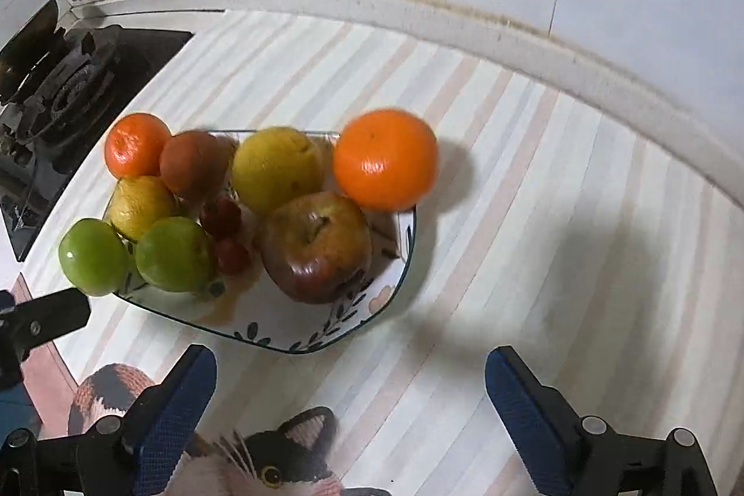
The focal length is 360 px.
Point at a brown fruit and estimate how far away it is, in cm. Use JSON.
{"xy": [193, 162], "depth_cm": 24.6}
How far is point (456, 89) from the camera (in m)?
0.286
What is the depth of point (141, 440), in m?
0.066
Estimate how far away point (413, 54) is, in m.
0.311
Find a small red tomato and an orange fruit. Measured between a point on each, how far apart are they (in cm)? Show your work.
Small red tomato: at (233, 257), depth ≈ 23.8 cm
Orange fruit: at (386, 151), depth ≈ 18.5 cm
Difference across the image ≈ 11.3 cm
Depth difference = 23.8 - 18.5 = 5.3 cm
Total distance = √(difference across the image² + depth difference²) = √(11.3² + 5.3²) = 12.5 cm
